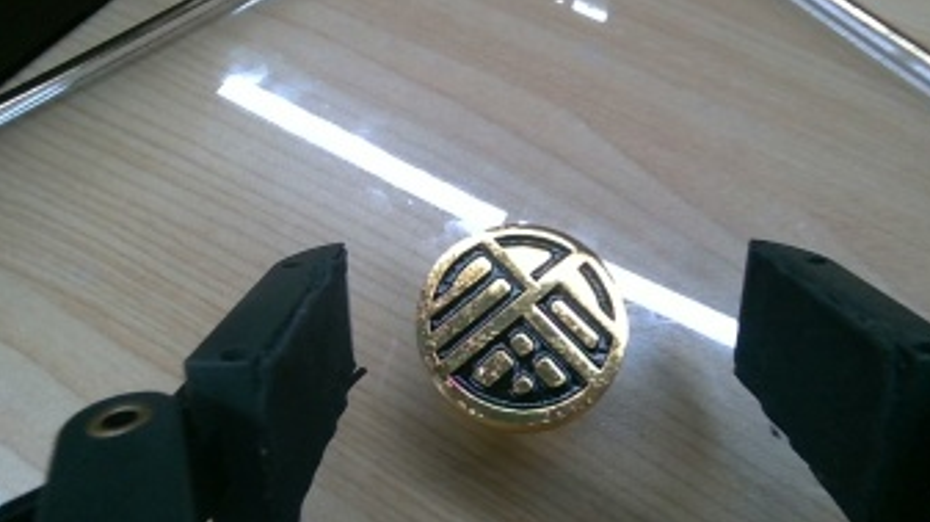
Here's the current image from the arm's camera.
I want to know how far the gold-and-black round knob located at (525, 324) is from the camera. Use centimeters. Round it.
10
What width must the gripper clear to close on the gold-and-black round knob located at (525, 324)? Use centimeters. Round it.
3
